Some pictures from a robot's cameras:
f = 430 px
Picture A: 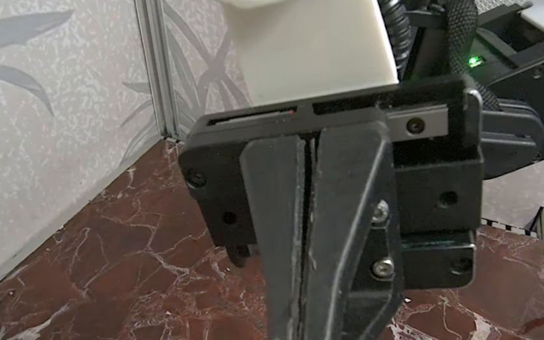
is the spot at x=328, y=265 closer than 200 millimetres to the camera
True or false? true
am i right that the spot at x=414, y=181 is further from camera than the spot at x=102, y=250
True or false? false
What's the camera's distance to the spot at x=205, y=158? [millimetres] 149
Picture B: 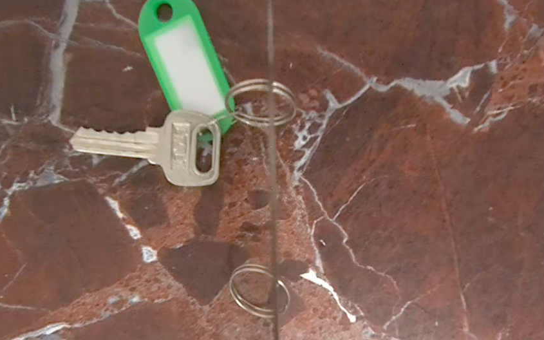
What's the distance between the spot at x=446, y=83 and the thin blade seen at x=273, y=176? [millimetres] 70
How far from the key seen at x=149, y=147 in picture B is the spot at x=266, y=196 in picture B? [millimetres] 46
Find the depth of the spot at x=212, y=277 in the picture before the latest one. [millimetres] 600
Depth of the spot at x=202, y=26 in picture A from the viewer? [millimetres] 819
